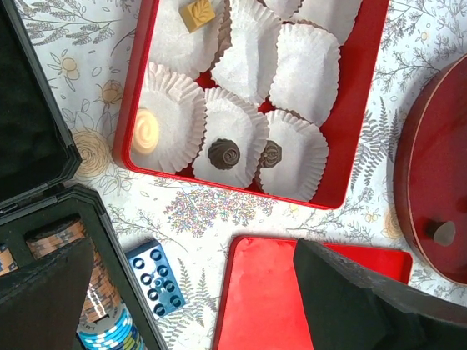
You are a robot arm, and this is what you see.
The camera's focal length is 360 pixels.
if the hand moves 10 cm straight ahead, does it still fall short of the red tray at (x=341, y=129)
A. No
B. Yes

B. Yes

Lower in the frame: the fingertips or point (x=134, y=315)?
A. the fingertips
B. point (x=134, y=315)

B. point (x=134, y=315)

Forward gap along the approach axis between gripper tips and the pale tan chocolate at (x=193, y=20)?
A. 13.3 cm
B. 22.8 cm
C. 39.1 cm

B. 22.8 cm

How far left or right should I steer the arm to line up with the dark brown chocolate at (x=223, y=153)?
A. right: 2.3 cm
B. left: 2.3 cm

A. right: 2.3 cm

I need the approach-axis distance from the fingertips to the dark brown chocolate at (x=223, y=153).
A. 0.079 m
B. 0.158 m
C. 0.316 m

B. 0.158 m

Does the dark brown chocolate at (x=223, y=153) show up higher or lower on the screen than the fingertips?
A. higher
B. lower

A. higher

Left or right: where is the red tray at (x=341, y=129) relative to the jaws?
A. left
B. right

B. right

